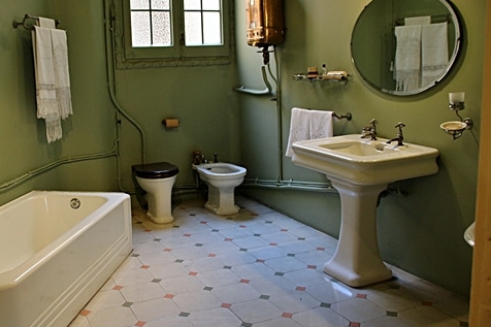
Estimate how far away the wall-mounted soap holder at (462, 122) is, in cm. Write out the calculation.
Endpoints: (456, 92), (456, 139)
True size ≈ 26.0 cm
Size in the image = 139 - 92 = 47 px
Focal length ≈ 510 px
Distance from the camera = focal length * true size / size in the image = 510 * 26.0 / 47 = 282.1 cm
